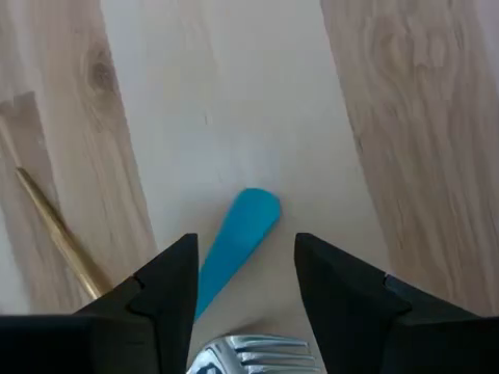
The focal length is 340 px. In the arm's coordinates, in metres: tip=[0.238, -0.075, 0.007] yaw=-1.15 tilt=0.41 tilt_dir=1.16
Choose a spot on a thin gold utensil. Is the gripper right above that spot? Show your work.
Thin gold utensil: pixel (59, 236)
Going straight down, the gripper lands at: (254, 241)
Offset right in the image ≈ -0.091 m
Offset up in the image ≈ -0.004 m
Image right, in the arm's axes = (cos(yaw), sin(yaw)) = (cos(-1.15), sin(-1.15)) = (0.408, -0.913)
Image up, in the arm's axes = (-sin(yaw), cos(yaw)) = (0.913, 0.408)
Move = offset right × image right + offset up × image up = -0.091 × (0.408, -0.913) + (-0.004) × (0.913, 0.408) = (-0.041, 0.081) m
Goal = tip + move = (0.238, -0.075) + (-0.041, 0.081) = (0.197, 0.006) m
Distance to move = √((-0.041)² + 0.081²) = 0.091 m
Lined up (within 0.02 m)? 0.091 ≥ 0.02, so no
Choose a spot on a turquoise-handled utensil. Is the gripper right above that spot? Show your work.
Turquoise-handled utensil: pixel (234, 242)
Going straight down, the gripper lands at: (254, 241)
Offset right in the image ≈ -0.007 m
Offset up in the image ≈ -0.001 m
Image right, in the arm's axes = (cos(yaw), sin(yaw)) = (cos(-1.15), sin(-1.15)) = (0.408, -0.913)
Image up, in the arm's axes = (-sin(yaw), cos(yaw)) = (0.913, 0.408)
Move = offset right × image right + offset up × image up = -0.007 × (0.408, -0.913) + (-0.001) × (0.913, 0.408) = (-0.004, 0.006) m
Goal = tip + move = (0.238, -0.075) + (-0.004, 0.006) = (0.234, -0.069) m
Distance to move = √((-0.004)² + 0.006²) = 0.007 m
Lined up (within 0.02 m)? 0.007 < 0.02, so yes
